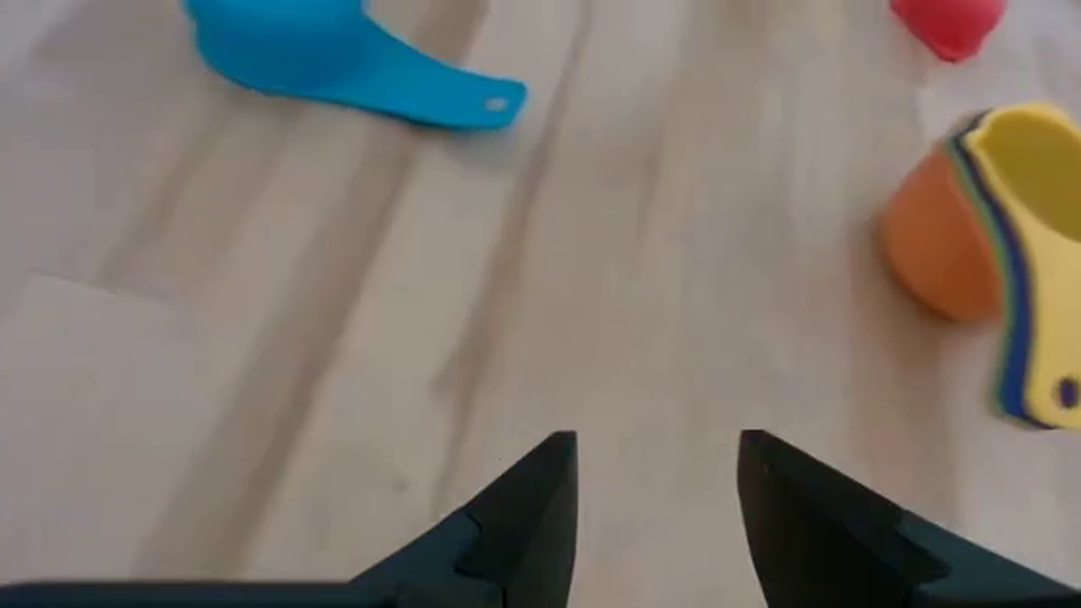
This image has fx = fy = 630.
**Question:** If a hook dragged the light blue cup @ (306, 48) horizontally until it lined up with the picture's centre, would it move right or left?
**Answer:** right

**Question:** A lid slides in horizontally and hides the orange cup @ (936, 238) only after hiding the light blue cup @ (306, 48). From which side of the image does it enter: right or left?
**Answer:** left

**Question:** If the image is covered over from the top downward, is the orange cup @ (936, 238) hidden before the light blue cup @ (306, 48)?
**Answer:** no

